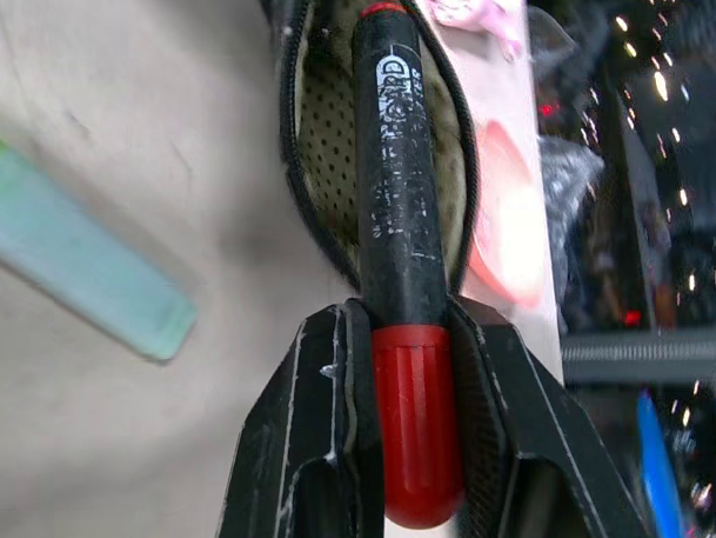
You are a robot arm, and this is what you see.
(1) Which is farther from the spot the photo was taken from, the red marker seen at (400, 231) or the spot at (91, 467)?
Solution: the spot at (91, 467)
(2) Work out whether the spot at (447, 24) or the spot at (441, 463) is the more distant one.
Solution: the spot at (447, 24)
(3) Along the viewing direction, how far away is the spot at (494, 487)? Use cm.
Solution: 6.2 cm
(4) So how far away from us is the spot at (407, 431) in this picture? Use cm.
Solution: 7.8 cm
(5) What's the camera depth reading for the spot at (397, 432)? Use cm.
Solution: 7.9 cm
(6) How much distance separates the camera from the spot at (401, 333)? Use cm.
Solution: 8.6 cm
